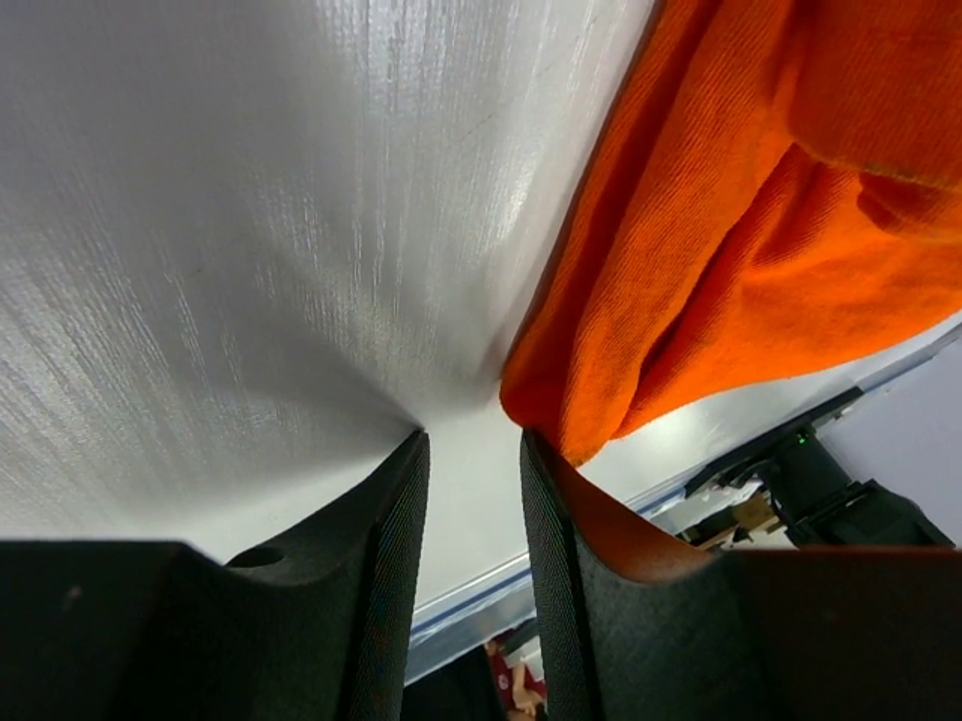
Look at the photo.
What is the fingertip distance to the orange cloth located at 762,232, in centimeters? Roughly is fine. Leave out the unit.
8
